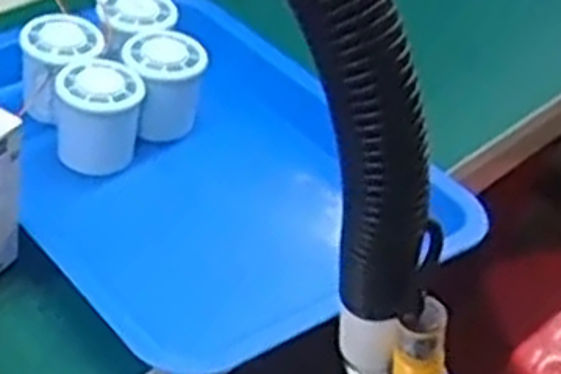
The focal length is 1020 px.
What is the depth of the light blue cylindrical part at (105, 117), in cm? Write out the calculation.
Opposite edges: (99, 57), (99, 178)
True size ≈ 7.9 cm
Size in pixels = 178 - 57 = 121 px
Depth = focal length * true size / size in pixels = 1020 * 7.9 / 121 = 66.6 cm
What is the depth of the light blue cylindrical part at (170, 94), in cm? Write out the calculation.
Opposite edges: (165, 30), (165, 144)
True size ≈ 7.8 cm
Size in pixels = 144 - 30 = 114 px
Depth = focal length * true size / size in pixels = 1020 * 7.8 / 114 = 69.8 cm
